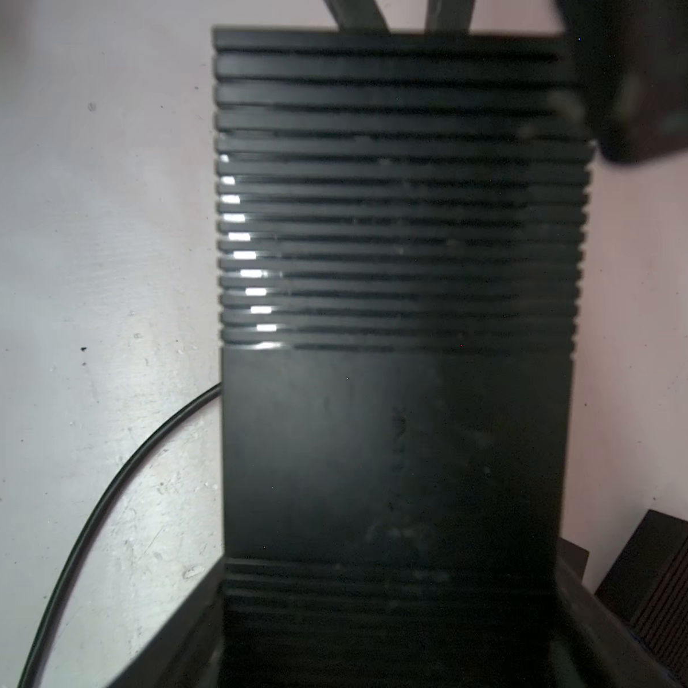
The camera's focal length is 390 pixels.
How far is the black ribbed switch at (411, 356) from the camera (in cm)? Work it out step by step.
Physical size ≈ 6.4 cm
Opposite edges: (220, 358), (571, 356)
Size in the image = √((571 − 220)² + (358 − 356)²) = 351 px
Depth = focal length × physical size ÷ size in the image = 390 × 6.4 ÷ 351 = 7.1 cm
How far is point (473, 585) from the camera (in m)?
0.074
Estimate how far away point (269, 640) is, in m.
0.075
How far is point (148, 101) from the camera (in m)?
0.240
